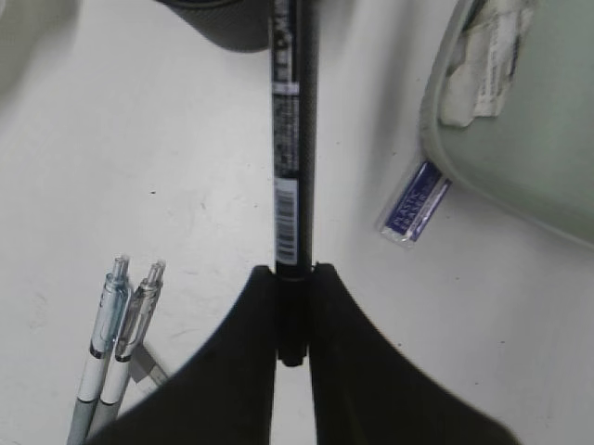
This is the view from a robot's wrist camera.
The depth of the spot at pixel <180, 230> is 27.4 centimeters.
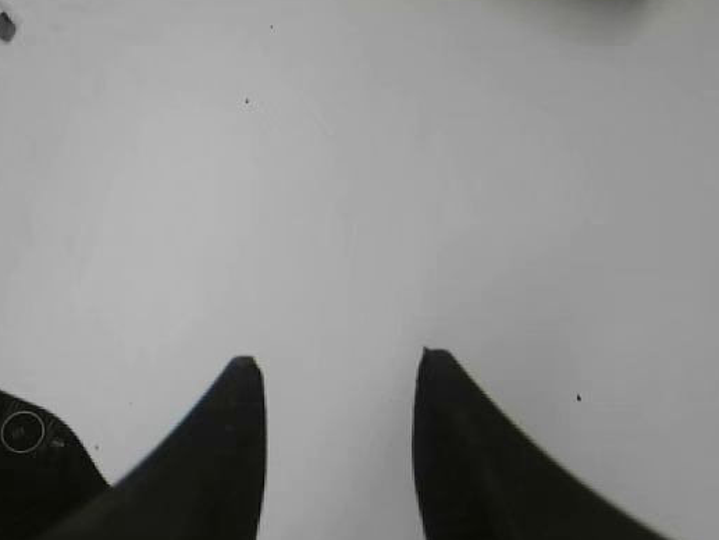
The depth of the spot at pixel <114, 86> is 35.0 centimeters.
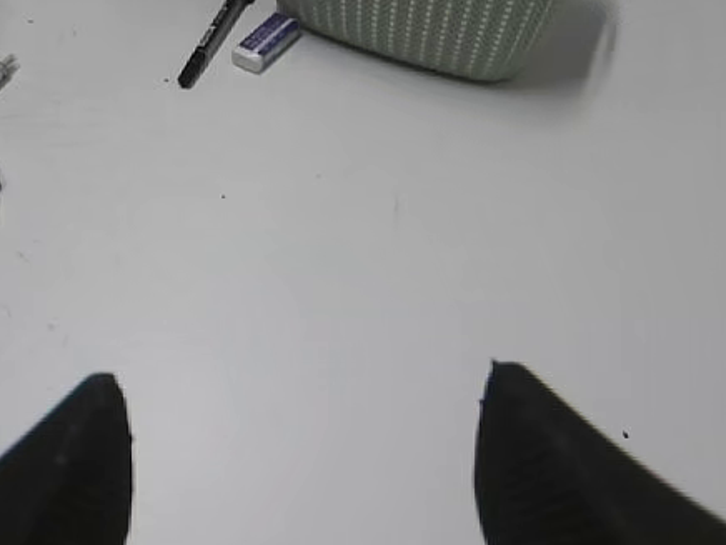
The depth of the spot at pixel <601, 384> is 39.4 centimeters.
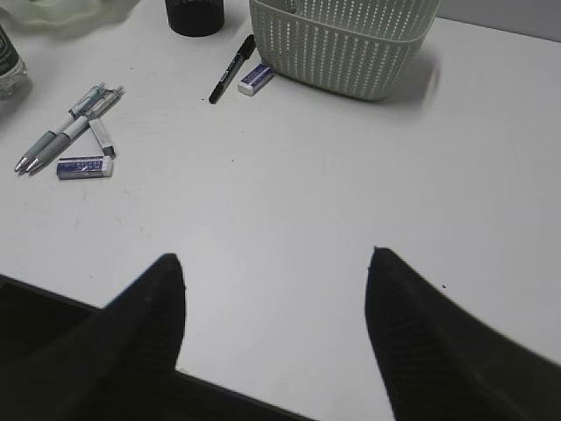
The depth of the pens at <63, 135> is 44.7 centimeters.
